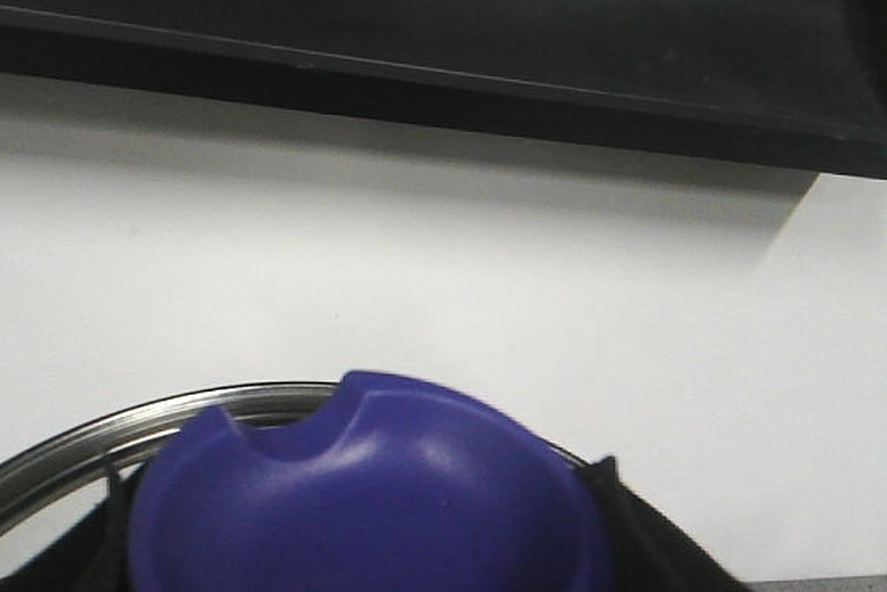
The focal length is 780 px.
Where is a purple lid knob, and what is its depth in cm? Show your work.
Location: (390, 548)
Edges: (129, 539), (604, 539)
Apparent size = 604 - 129 = 475 px
Actual size ≈ 5.8 cm
Distance = focal length × actual size / apparent size = 780 × 5.8 / 475 = 9.5 cm
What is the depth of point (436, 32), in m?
0.320
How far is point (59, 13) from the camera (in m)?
0.272
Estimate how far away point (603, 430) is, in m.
0.472
